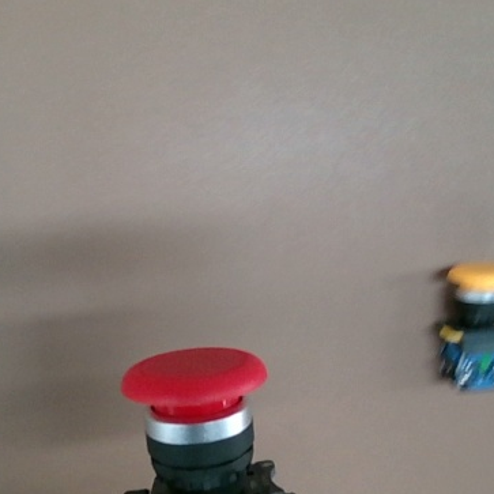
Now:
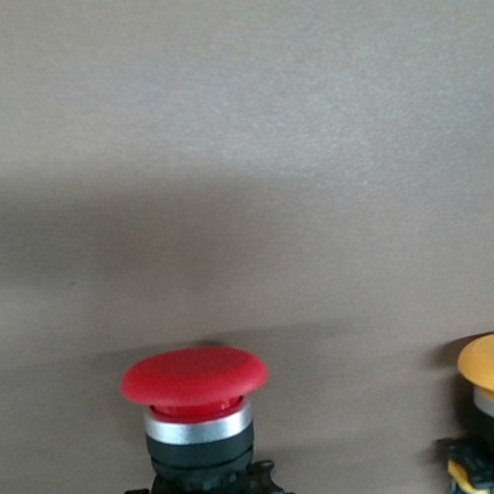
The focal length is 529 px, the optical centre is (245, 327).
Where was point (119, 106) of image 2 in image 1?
[295, 141]
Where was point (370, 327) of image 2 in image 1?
[404, 257]
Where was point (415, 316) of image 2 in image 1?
[427, 252]
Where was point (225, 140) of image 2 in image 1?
[342, 159]
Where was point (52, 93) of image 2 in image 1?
[265, 132]
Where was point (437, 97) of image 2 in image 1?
[442, 145]
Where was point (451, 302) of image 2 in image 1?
[445, 246]
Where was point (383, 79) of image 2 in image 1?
[417, 135]
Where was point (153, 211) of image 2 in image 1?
[305, 191]
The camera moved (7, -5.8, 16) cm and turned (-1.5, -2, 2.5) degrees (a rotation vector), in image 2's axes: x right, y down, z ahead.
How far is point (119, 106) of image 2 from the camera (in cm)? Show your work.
Same point in image 1: (295, 141)
Lens distortion: small
With the camera's turn undone = (295, 141) rotated by (1.5, 2, -2.5) degrees = (306, 122)
Disparity in x = 306 − 119 = 187 px
Pixels from centre = 306 − 245 = 61 px
Depth = (focal length × move right − pixels from centre × move ahead) ÷ disparity = (529 × 7 − 61 × 16) ÷ 187 = (3703 − 976) ÷ 187 = 2727 ÷ 187 = 14.6 cm
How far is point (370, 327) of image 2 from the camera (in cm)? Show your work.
Same point in image 1: (404, 257)
Lens distortion: small
With the camera's turn undone = (404, 257) rotated by (1.5, 2, -2.5) degrees = (421, 235)
Disparity in y = 235 − 327 = -92 px
Pixels from centre = 235 − 327 = -92 px
Depth = (focal length × move down − pixels from centre × move ahead) ÷ disparity = (529 × (-5.8) − (-92) × 16) ÷ (-92) = (-3068.2 − (-1472)) ÷ (-92) = -1596.2 ÷ (-92) = 17.4 cm
